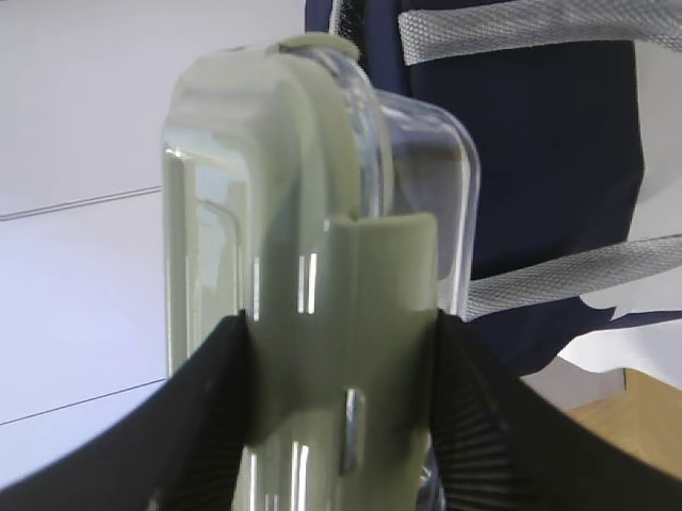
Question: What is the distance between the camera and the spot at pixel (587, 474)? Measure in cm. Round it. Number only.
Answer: 6

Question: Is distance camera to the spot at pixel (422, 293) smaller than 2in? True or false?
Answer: false

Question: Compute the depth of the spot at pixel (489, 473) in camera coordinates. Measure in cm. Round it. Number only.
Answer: 7

